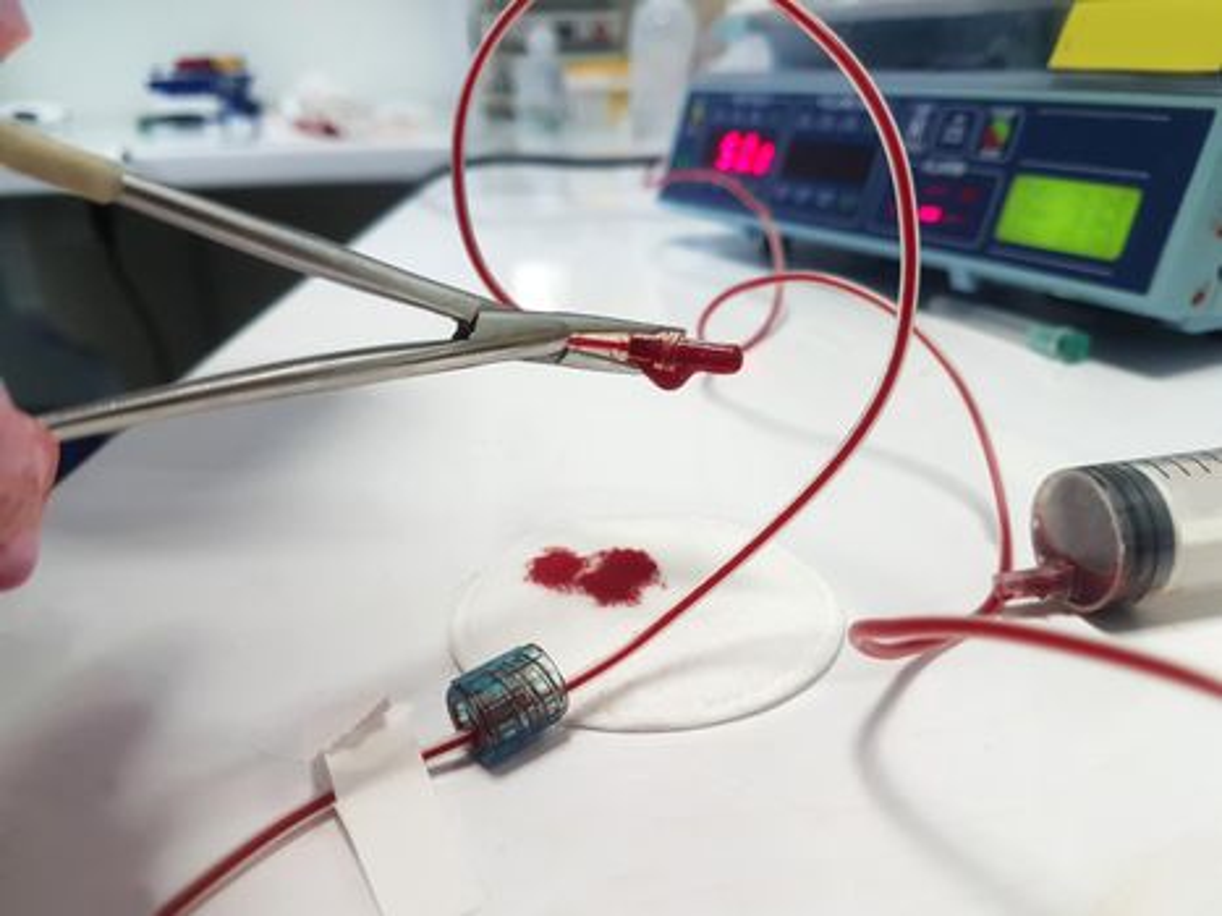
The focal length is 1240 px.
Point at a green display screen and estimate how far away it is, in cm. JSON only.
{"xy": [1068, 215], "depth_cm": 43.7}
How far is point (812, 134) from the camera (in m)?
0.540
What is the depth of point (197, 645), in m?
0.306
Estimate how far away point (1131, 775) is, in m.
0.271
